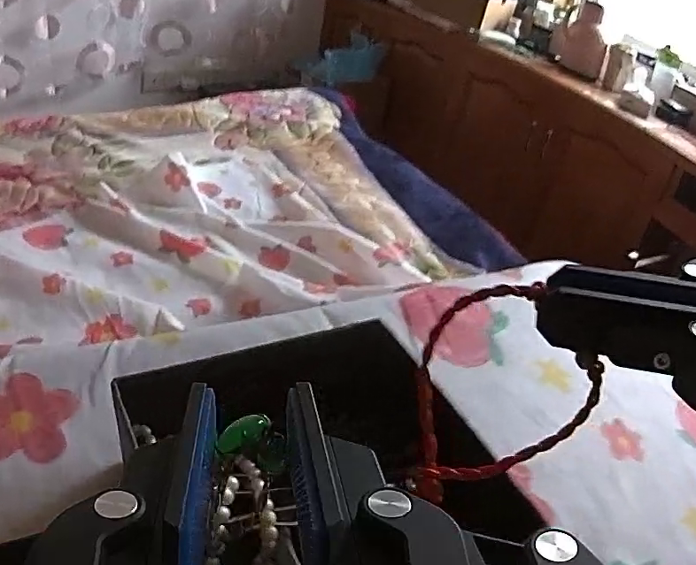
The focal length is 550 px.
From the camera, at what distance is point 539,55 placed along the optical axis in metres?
1.573

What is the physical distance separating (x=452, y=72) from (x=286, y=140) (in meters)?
0.756

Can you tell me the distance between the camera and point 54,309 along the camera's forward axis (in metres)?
0.611

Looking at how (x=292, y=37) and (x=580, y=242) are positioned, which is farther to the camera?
(x=292, y=37)

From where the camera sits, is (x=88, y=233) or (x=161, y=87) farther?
(x=161, y=87)

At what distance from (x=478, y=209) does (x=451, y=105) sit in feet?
1.119

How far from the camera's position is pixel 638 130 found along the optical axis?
1.179 metres

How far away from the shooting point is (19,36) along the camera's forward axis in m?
1.423

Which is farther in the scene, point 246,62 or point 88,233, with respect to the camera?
point 246,62

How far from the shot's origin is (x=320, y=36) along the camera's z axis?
208.0 centimetres

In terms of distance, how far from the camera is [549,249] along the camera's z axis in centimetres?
148.2

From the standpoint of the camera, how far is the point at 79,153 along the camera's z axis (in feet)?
3.144

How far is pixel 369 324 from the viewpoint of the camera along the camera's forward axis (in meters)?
0.250

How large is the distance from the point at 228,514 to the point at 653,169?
1317 millimetres

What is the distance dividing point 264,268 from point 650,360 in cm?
67.5

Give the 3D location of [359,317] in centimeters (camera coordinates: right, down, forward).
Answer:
(0.7, 2.2, 34.1)

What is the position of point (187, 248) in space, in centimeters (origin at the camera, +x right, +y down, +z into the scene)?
(-23.3, -5.0, 76.8)

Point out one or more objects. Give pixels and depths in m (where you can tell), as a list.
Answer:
- green stone (245, 431)
- bed (95, 212): 0.799 m
- pearl strand (245, 557)
- black open jewelry box (343, 354): 0.246 m
- red braided cord bracelet (546, 442)
